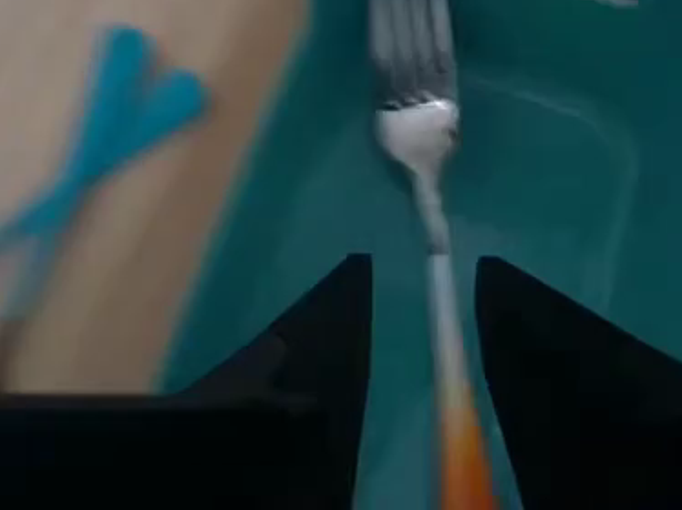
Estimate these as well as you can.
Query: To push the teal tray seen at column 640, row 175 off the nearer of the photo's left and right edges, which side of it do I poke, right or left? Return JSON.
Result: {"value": "left"}
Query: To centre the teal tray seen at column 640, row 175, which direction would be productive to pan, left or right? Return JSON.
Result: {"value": "right"}
